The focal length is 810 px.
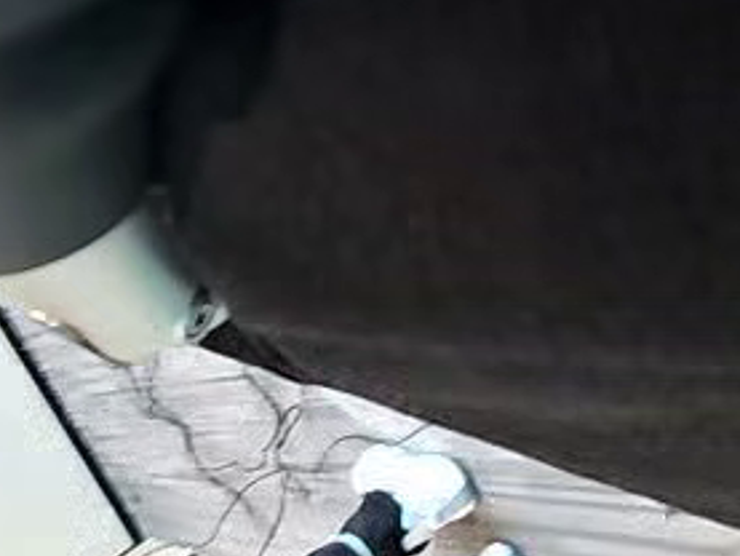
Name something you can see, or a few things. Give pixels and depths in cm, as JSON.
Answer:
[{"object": "black cloth", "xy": [701, 49], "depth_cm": 8.3}]

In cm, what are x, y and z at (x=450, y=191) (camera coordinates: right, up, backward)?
(1.0, 1.1, -10.1)

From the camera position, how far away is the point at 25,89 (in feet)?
0.25

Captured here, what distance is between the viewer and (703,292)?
94 millimetres

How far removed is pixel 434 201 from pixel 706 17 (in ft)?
0.12

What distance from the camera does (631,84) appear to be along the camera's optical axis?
0.285 feet

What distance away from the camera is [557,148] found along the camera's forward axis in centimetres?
9.4

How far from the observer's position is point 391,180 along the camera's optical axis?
4.05 inches

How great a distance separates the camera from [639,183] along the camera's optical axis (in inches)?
3.59

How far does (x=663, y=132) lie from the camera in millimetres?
88

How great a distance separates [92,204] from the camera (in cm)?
9.2

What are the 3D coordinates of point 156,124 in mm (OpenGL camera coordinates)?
(-28, 20, -106)
